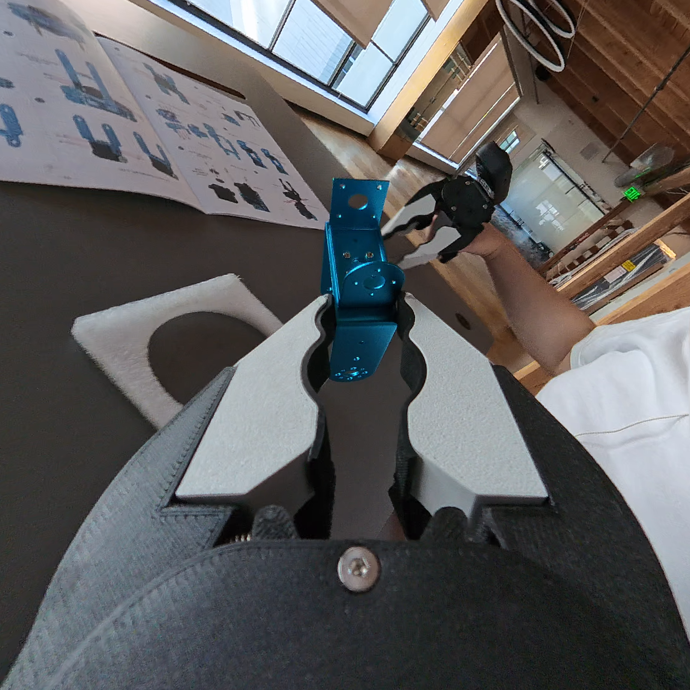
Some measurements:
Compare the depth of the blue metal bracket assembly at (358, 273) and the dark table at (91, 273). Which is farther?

The dark table.

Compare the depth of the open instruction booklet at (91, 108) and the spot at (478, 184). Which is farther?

The spot at (478, 184).

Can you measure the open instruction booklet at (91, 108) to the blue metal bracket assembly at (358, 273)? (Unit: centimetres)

34 centimetres.

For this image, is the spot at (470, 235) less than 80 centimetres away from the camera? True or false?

True.

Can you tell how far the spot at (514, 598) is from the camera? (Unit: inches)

2 inches.

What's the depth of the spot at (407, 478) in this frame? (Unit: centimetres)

8 centimetres.

